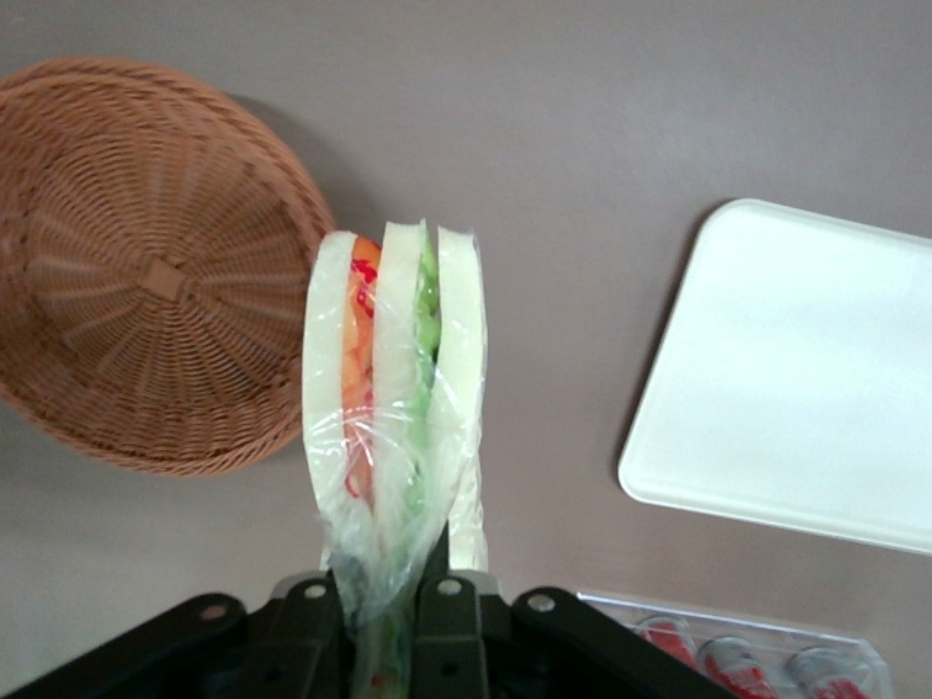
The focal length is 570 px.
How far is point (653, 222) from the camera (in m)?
0.429
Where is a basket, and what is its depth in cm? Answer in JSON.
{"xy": [131, 277], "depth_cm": 42.8}
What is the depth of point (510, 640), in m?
0.106
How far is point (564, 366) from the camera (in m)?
0.470
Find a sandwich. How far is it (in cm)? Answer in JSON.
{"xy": [392, 393], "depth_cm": 13.6}
